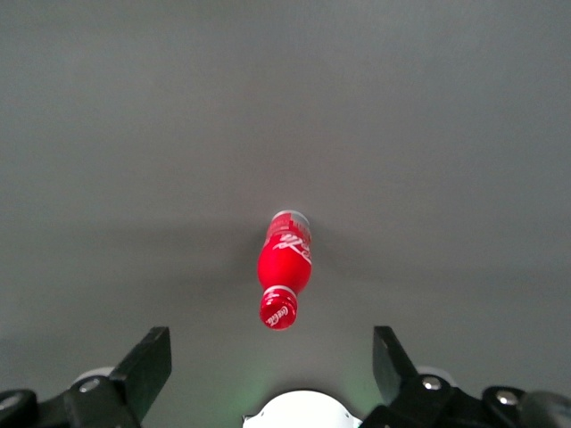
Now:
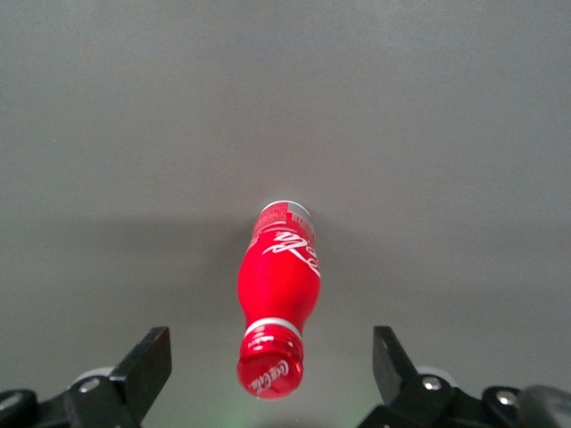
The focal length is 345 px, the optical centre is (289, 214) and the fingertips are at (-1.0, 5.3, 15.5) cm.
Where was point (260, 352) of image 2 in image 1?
[271, 303]
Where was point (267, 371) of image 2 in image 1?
[275, 312]
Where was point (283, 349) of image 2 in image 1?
[285, 302]
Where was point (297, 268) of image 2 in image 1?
[294, 258]
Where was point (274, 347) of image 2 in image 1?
[279, 300]
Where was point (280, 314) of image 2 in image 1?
[283, 284]
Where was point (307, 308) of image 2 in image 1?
[301, 286]
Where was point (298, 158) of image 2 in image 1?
[297, 178]
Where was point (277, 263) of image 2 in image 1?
[281, 255]
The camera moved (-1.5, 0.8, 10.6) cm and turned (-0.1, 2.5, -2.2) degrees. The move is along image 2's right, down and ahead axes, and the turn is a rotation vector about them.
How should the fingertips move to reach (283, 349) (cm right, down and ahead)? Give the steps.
Match in image 1: (285, 302)
Lens distortion: small
Corrected for the turn = (285, 302) rotated by (0.1, -2.5, 2.2) degrees = (267, 301)
Parallax in y = 301 - 349 = -48 px
Pixels from centre = 301 - 214 = 87 px
Depth = (focal length * move down - pixels from centre * move ahead) / parallax = (345 * 0.8 - 87 * 10.6) / (-48) = (276 - 922.2) / (-48) = -646.2 / (-48) = 13.5 cm
Right of the camera = (x - centre x) * depth / focal length = (283 - 289) * 13.5 / 345 = -0.2 cm
Down from the camera = (y - centre y) * depth / focal length = (349 - 214) * 13.5 / 345 = 5.3 cm
Offset = (right, down, depth) - fingertips = (-0.2, 5.3, 13.5) - (-1.0, 5.3, 15.5) = (0.8, 0.0, -2.0) cm
Would the fingertips close on that exact spot? yes
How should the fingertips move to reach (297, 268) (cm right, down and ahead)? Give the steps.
Match in image 1: (294, 258)
Lens distortion: small
Corrected for the turn = (294, 258) rotated by (0.1, -2.5, 2.2) degrees = (277, 257)
Parallax in x = 277 - 297 = -20 px
Pixels from centre = 277 - 289 = -12 px
Depth = (focal length * move right - pixels from centre * move ahead) / parallax = (345 * (-1.5) - (-12) * 10.6) / (-20) = (-517.5 - (-127.2)) / (-20) = -390.3 / (-20) = 19.5 cm
Right of the camera = (x - centre x) * depth / focal length = (297 - 289) * 19.5 / 345 = 0.5 cm
Down from the camera = (y - centre y) * depth / focal length = (268 - 214) * 19.5 / 345 = 3.1 cm
Offset = (right, down, depth) - fingertips = (0.5, 3.1, 19.5) - (-1.0, 5.3, 15.5) = (1.5, -2.2, 4.0) cm
Would the fingertips close on that exact spot? no
